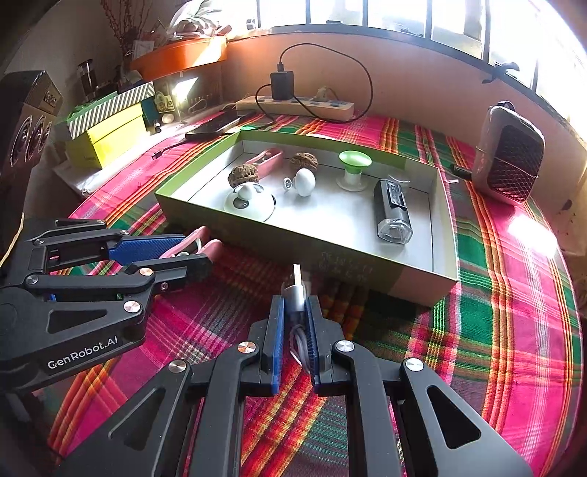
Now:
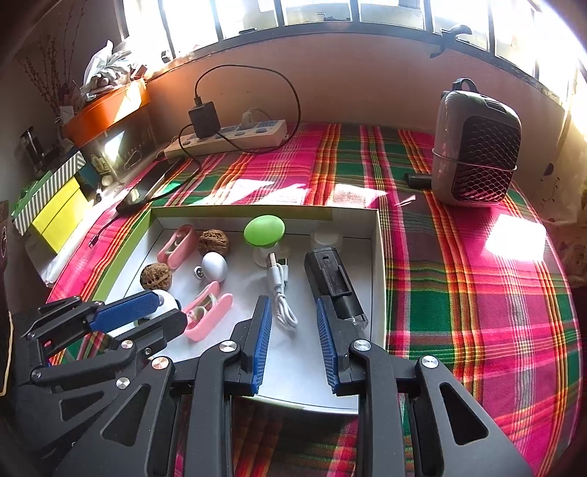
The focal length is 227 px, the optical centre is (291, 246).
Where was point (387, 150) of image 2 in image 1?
[437, 147]
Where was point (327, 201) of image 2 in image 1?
hidden
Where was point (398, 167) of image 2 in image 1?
[445, 160]
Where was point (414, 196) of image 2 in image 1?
[457, 180]
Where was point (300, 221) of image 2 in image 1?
[378, 164]
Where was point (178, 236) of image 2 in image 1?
[267, 154]
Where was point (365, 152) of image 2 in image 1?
[419, 143]
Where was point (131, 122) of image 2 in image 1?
[205, 71]
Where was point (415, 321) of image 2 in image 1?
[461, 252]
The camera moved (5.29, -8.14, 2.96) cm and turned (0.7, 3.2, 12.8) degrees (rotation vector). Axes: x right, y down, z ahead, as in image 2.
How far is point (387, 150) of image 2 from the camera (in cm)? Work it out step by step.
Same point in image 1: (437, 147)
Lens distortion: too large to triangulate
Estimated depth ≈ 31.2 cm
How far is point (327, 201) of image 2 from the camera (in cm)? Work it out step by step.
Same point in image 1: hidden, so can't triangulate
Estimated depth ≈ 23.9 cm
